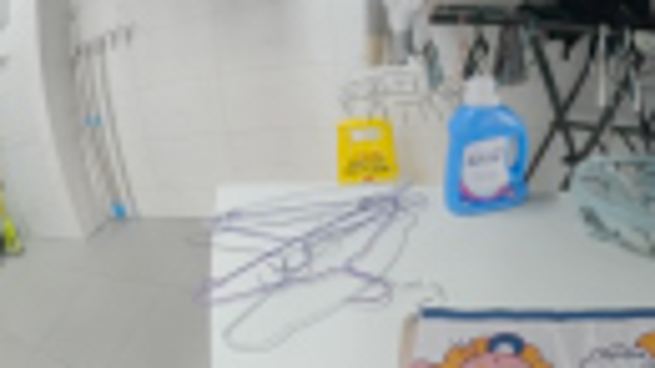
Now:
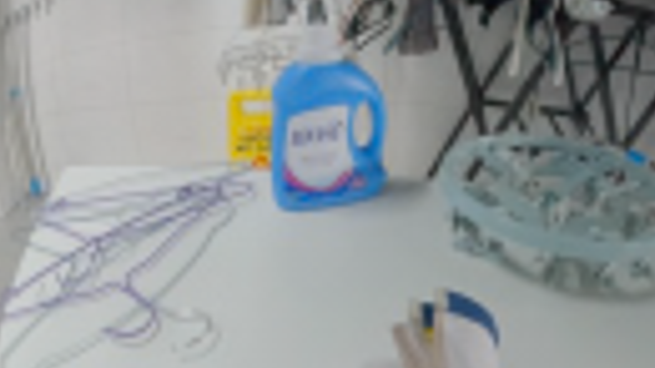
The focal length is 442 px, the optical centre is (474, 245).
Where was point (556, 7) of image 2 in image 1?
[627, 44]
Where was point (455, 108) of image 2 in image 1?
[542, 129]
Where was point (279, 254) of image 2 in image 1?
[468, 244]
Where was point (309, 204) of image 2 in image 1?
[477, 210]
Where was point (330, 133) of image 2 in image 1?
[494, 157]
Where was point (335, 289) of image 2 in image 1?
[517, 264]
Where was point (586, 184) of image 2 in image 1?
out of view
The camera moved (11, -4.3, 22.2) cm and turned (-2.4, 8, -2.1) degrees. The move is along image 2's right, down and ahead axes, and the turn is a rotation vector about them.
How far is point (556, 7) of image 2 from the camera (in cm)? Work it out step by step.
Match in image 1: (627, 44)
Lens distortion: too large to triangulate
Estimated depth ≈ 96.2 cm
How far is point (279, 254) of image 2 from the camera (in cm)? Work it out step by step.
Match in image 1: (468, 244)
Lens distortion: too large to triangulate
Estimated depth ≈ 45.3 cm
